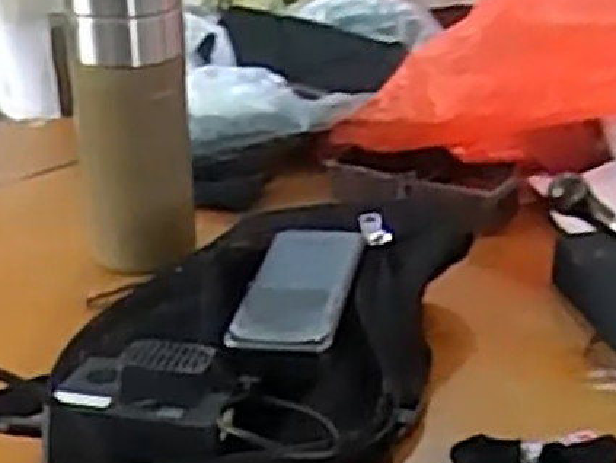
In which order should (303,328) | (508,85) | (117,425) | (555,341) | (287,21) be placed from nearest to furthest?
1. (117,425)
2. (303,328)
3. (555,341)
4. (508,85)
5. (287,21)

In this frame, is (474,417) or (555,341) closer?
(474,417)

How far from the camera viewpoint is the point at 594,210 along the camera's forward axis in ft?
2.019

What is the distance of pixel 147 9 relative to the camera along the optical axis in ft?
2.019

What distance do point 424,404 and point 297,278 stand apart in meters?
0.093

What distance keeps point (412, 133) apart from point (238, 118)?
0.127m

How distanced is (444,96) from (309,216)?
0.169 meters

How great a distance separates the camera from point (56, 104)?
0.947m

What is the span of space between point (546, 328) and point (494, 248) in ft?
0.383

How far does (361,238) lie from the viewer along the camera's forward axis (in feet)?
2.010

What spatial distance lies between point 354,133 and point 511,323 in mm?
227

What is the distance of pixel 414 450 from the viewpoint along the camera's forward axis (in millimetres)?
512

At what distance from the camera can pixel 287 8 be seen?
0.902 metres

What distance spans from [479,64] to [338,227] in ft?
0.637

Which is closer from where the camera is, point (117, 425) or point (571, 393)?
point (117, 425)

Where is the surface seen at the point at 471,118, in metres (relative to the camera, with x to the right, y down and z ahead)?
(0.114, -0.079, 0.758)

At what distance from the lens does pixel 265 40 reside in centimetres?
90.0

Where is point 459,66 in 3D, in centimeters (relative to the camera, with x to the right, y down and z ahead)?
(10.5, -11.5, 75.6)

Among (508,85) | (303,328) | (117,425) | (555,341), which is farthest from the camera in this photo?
(508,85)

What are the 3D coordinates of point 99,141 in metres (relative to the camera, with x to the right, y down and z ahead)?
(-0.132, -0.057, 0.691)

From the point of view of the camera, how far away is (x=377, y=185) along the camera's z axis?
2.469ft

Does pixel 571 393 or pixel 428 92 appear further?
pixel 428 92

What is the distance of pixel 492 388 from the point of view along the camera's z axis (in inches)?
22.18
